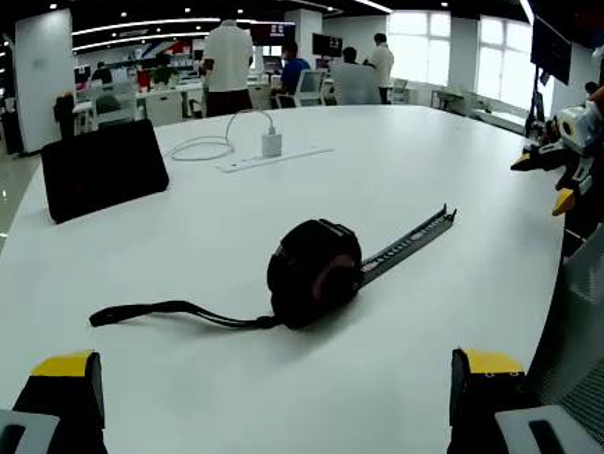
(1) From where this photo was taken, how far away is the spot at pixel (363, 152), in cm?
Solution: 72.2 cm, roughly.
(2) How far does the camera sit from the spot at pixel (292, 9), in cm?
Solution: The depth is 561.4 cm.
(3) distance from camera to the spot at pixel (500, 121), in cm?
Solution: I'd estimate 261.5 cm.
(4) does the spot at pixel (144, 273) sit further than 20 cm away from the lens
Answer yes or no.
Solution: yes
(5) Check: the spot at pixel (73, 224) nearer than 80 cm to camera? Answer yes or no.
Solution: yes
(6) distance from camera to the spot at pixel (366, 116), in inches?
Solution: Somewhere near 48.0 in.
